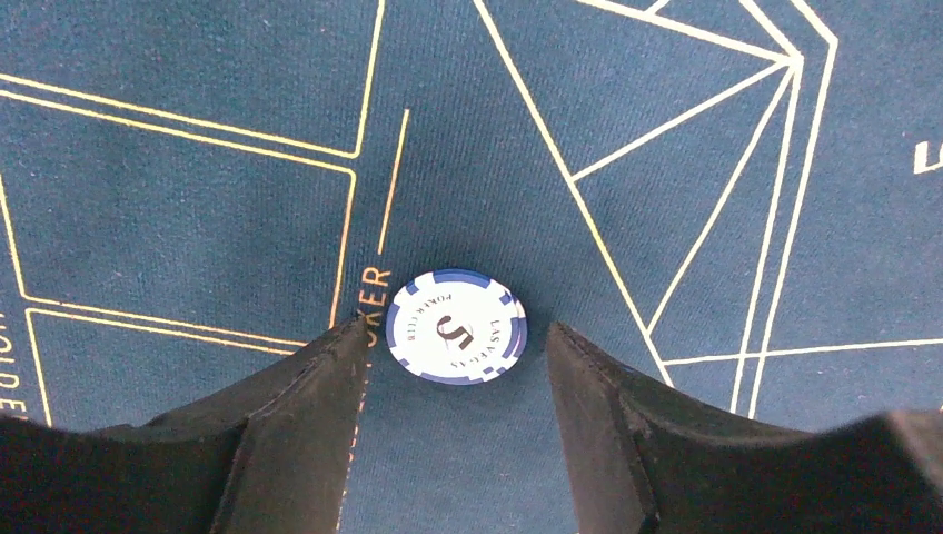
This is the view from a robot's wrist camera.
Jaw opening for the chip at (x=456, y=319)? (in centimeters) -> 4.2
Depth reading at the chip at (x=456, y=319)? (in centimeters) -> 14.2
